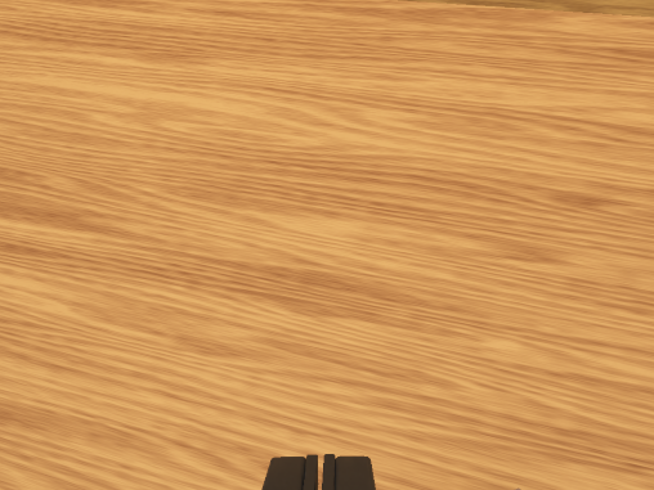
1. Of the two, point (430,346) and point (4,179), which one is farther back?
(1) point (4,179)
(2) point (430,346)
(1) point (4,179)
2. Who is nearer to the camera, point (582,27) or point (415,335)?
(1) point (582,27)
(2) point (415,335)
(2) point (415,335)
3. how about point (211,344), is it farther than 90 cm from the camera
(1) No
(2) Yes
(1) No
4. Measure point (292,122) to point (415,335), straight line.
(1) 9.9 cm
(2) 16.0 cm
(2) 16.0 cm
